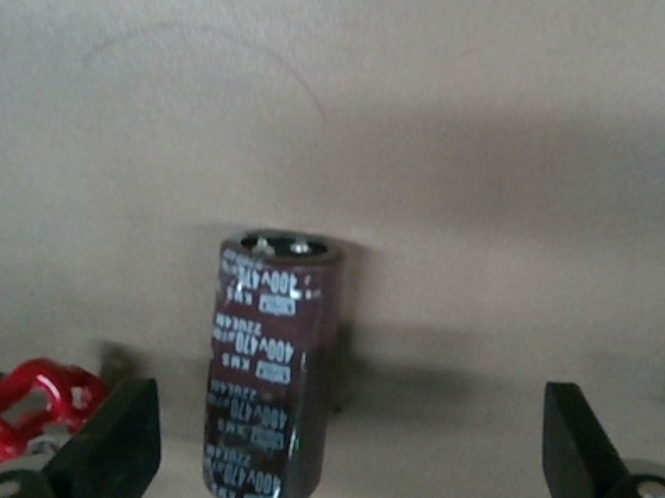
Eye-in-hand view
**Move the end effector until it points at the dark cylindrical electrolytic capacitor @ x=267, y=370 — how far in each direction, sideways and vertical?**
left by 18 millimeters and up by 18 millimeters

